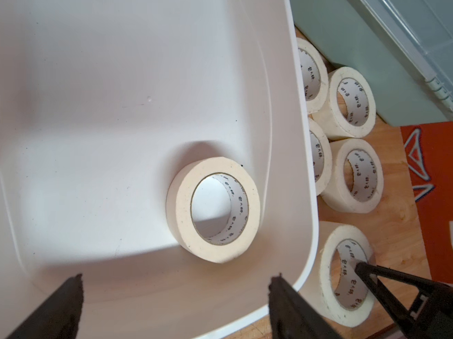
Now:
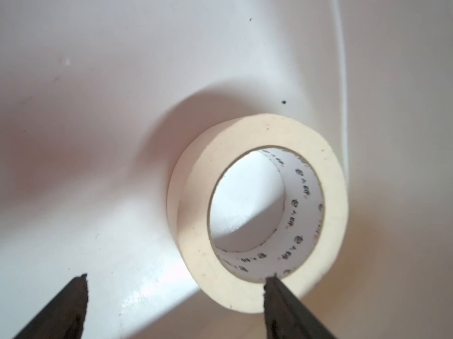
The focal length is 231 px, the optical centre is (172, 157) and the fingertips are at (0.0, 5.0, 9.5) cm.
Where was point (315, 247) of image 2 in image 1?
[238, 237]
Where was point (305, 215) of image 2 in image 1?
[238, 222]
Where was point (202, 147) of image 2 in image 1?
[195, 164]
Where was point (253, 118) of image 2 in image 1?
[225, 158]
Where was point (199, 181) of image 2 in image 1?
[190, 179]
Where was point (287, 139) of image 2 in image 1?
[238, 176]
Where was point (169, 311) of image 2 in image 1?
[149, 252]
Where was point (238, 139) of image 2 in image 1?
[215, 165]
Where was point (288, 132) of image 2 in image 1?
[240, 173]
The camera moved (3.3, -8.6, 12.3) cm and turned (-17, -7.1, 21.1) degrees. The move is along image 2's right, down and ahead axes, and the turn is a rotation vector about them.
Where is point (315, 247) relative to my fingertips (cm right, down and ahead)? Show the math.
In image 1: (238, 237)
Lens distortion: small
With the camera's turn undone = (238, 237) rotated by (17, 7.1, -21.1) degrees = (279, 135)
Disparity in y = 135 − 247 = -112 px
Pixels from centre = 135 − 157 = -22 px
Depth = (focal length × move down − pixels from centre × move ahead) / disparity = (231 × (-8.6) − (-22) × 12.3) / (-112) = (-1986.6 − (-270.6)) / (-112) = -1716 / (-112) = 15.3 cm
Right of the camera ≈ 9.5 cm
Down from the camera ≈ 5.6 cm
From the fingertips = (right, down, depth) − fingertips = (9.5, 5.6, 15.3) − (0.0, 5.0, 9.5) = (9.5, 0.6, 5.8) cm
Would the fingertips close on that exact spot? no
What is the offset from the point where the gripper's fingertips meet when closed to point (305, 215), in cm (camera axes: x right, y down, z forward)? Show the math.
In image 1: (238, 222)
Lens distortion: small
With the camera's turn undone = (238, 222) rotated by (17, 7.1, -21.1) degrees = (275, 121)
Disparity in y = 121 − 215 = -94 px
Pixels from centre = 121 − 157 = -36 px
Depth = (focal length × move down − pixels from centre × move ahead) / disparity = (231 × (-8.6) − (-36) × 12.3) / (-94) = (-1986.6 − (-442.8)) / (-94) = -1543.8 / (-94) = 16.4 cm
Right of the camera ≈ 9.5 cm
Down from the camera ≈ 3.9 cm
From the fingertips = (right, down, depth) − fingertips = (9.5, 3.9, 16.4) − (0.0, 5.0, 9.5) = (9.5, -1.1, 6.9) cm
Would the fingertips close on that exact spot? no
